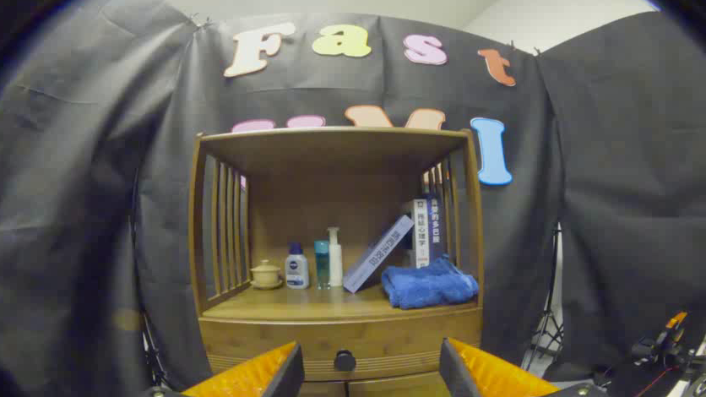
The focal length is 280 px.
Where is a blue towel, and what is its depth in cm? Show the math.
Pixel: (426, 286)
Edge pixels: (387, 292), (471, 275)
Apparent span = sqrt((471 - 387)**2 + (292 - 275)**2) = 86 px
True span ~ 17.0 cm
Distance from the camera = focal length * true span / apparent span = 280 * 17.0 / 86 = 55.3 cm
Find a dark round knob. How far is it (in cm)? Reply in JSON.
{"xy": [344, 358], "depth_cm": 44.3}
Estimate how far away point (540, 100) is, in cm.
98.6
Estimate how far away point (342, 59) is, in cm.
80.0
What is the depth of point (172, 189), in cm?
71.1
